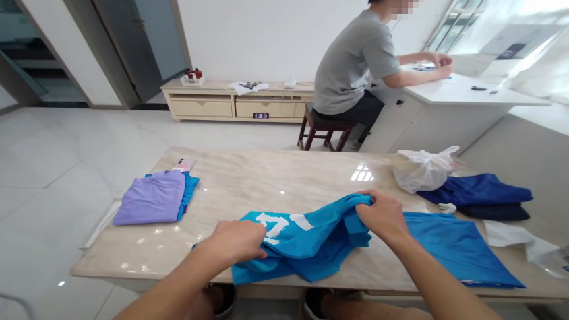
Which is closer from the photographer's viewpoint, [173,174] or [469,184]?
[173,174]

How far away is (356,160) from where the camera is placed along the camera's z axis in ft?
3.160

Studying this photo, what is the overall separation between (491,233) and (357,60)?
105.5cm

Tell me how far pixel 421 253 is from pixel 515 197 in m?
0.696

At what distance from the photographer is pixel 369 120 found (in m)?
1.464

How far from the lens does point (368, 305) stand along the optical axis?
1.411ft

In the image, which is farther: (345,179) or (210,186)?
(345,179)

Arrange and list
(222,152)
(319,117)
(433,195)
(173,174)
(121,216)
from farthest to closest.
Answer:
(319,117), (222,152), (433,195), (173,174), (121,216)

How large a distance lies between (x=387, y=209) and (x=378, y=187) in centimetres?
45.9

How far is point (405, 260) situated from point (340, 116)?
1.282m

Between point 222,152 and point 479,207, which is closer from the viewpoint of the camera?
point 479,207

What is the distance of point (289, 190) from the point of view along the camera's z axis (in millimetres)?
737

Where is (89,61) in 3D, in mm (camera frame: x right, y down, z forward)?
(-1963, -1325, 2023)

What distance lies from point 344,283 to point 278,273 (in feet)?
0.509

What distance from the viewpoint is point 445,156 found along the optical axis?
784mm

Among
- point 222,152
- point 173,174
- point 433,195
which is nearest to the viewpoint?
point 173,174

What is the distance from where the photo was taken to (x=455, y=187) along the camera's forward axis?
0.772 meters

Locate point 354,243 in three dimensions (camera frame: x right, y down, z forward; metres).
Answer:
(0.165, 0.267, 0.502)

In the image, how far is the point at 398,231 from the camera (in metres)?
0.355

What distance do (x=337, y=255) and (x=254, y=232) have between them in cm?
33.6

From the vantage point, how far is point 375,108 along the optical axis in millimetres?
1410

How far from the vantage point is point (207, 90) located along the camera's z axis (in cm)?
192.7

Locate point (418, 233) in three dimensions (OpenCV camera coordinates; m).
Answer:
(0.358, 0.268, 0.598)
